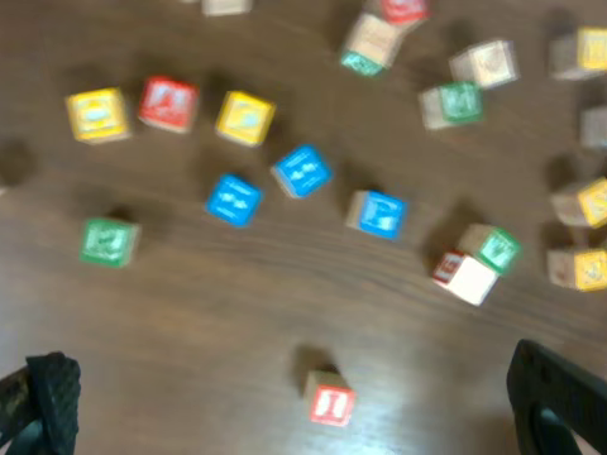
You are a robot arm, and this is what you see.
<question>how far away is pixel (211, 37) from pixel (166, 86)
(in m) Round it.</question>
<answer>0.06 m</answer>
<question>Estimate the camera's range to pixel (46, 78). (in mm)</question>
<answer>295 mm</answer>
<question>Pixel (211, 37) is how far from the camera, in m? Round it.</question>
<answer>0.32 m</answer>
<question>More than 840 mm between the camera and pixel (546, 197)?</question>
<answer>no</answer>
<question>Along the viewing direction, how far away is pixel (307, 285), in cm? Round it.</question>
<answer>35 cm</answer>
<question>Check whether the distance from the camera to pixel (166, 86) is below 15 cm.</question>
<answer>no</answer>
